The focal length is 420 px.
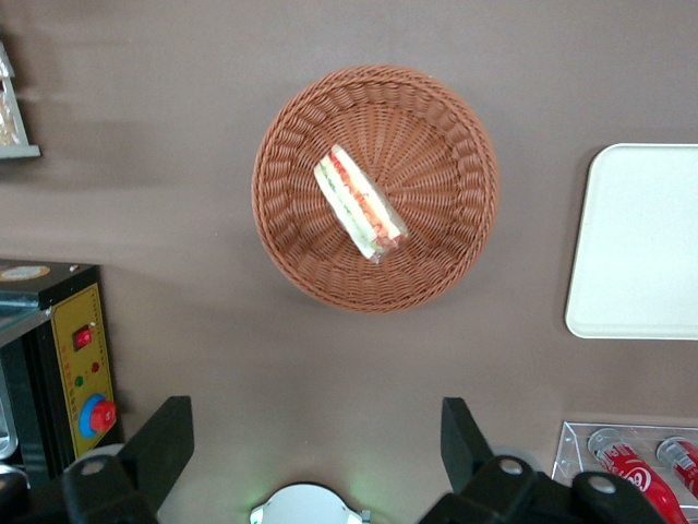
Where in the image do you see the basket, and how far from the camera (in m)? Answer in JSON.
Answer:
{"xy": [447, 130], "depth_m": 0.508}

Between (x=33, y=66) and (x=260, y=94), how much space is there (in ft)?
0.927

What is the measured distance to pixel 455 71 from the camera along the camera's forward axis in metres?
0.510

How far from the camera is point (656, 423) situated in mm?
644

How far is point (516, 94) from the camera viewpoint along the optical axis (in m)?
0.515

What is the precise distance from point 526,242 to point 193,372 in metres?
0.520

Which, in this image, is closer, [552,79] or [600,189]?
[552,79]

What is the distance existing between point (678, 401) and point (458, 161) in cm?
50.1

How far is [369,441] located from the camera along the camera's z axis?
670mm

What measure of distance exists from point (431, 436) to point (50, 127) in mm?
691

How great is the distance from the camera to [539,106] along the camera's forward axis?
51.8 cm

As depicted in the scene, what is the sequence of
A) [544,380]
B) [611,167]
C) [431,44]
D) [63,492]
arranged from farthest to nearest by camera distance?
[544,380] → [611,167] → [431,44] → [63,492]

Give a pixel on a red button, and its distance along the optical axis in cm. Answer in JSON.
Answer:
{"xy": [83, 338], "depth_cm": 56.5}

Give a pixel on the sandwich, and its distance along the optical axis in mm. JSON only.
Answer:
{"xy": [360, 204], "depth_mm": 467}

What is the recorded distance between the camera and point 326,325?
61.3 centimetres

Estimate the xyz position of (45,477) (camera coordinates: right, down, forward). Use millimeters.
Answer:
(-381, 261, 524)

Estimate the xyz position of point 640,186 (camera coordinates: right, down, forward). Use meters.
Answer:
(0.372, -0.105, 0.541)

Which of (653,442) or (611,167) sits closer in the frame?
(611,167)

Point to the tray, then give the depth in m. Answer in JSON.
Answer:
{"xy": [644, 240], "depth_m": 0.562}

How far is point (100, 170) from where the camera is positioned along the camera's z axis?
558 millimetres

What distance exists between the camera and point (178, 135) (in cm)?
54.2
